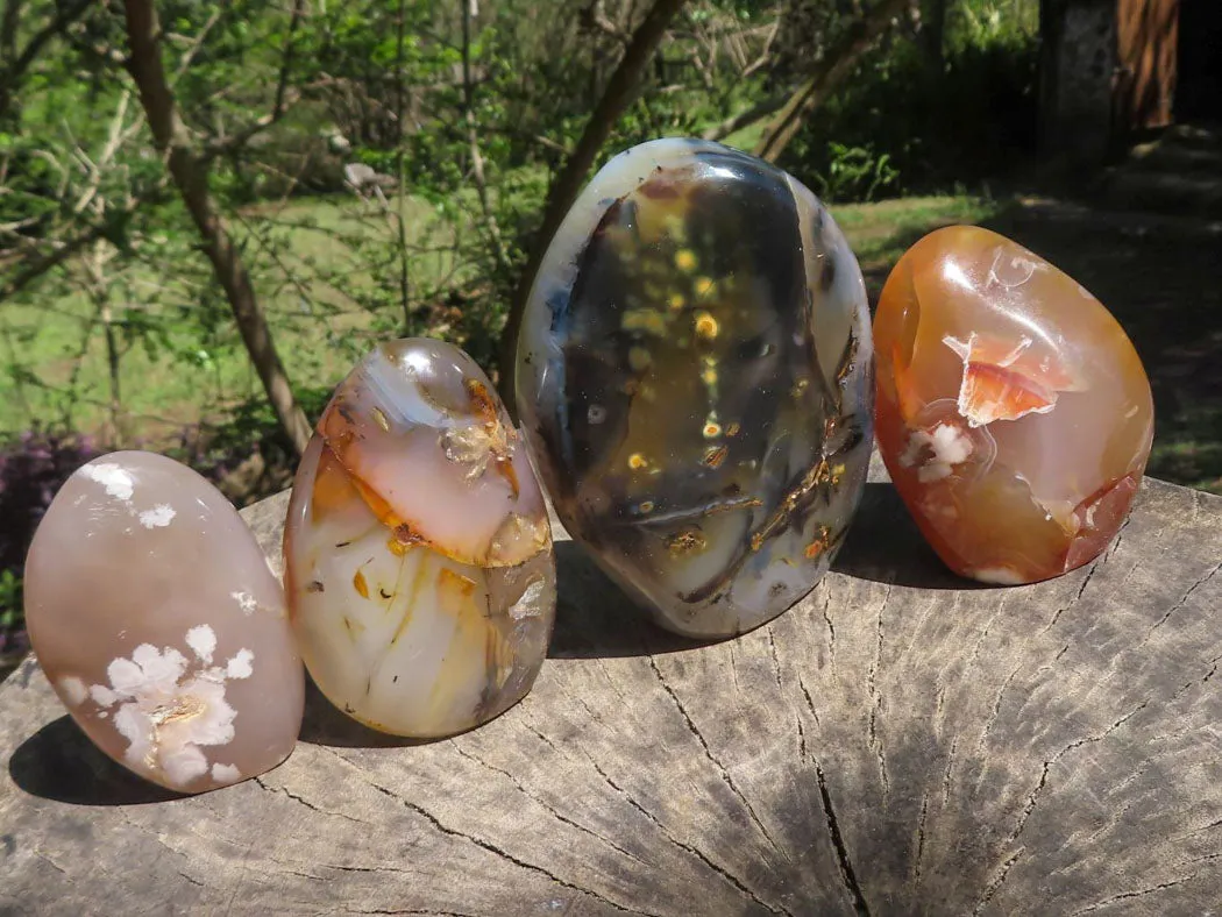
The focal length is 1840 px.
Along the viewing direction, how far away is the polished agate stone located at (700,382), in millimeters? Approximately 368 millimeters
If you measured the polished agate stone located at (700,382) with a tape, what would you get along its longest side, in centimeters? Approximately 10.1 centimeters
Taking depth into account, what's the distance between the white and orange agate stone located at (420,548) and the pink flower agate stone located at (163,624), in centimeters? Approximately 5.0 centimeters
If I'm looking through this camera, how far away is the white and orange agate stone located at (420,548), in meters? Approximately 0.349 meters
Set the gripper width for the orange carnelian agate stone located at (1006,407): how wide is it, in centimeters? Approximately 5.9 centimeters
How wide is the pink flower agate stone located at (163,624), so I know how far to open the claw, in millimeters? Approximately 46 millimeters
